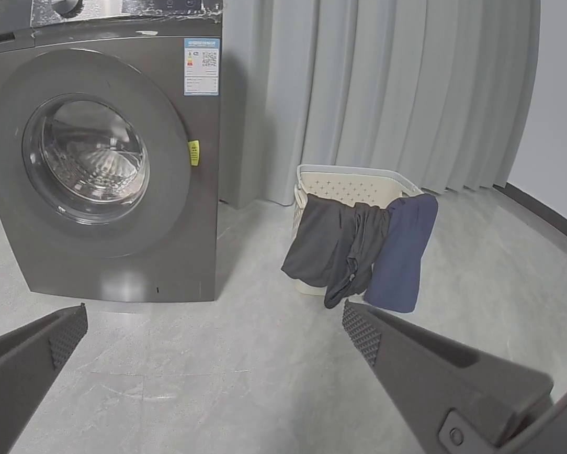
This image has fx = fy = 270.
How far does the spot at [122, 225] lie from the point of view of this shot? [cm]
Around 53.8 cm.
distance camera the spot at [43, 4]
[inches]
Its depth is about 10.0 in.
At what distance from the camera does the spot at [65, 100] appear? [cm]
Depth: 38.1 cm.
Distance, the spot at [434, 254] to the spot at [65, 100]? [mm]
About 1391 mm, straight-line.
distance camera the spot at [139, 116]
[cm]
Maybe 42.2 cm.
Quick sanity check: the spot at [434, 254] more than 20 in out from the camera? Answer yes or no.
yes
